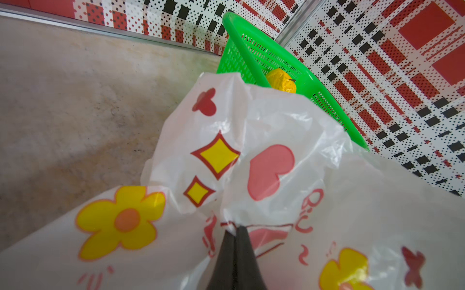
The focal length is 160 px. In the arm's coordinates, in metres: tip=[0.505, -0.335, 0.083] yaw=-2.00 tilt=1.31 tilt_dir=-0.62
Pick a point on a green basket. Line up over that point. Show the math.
Green basket: pixel (264, 59)
Where the gripper would land: (187, 258)
Gap right in the picture ≈ 0.074 m
Gap up in the picture ≈ 0.342 m
Picture right, in the arm's axes = (cos(yaw), sin(yaw)) = (cos(-2.00), sin(-2.00)) = (-0.416, -0.909)
Picture up, in the arm's axes = (-sin(yaw), cos(yaw)) = (0.909, -0.416)
Move = gap right × picture right + gap up × picture up = 0.074 × (-0.416, -0.909) + 0.342 × (0.909, -0.416) = (0.280, -0.210) m
Target = tip + move = (0.505, -0.335) + (0.280, -0.210) = (0.785, -0.545) m
Length of the move = √(0.280² + (-0.210)²) = 0.350 m
Lined up to begin with (within 0.02 m)? 0.350 ≥ 0.02, so no
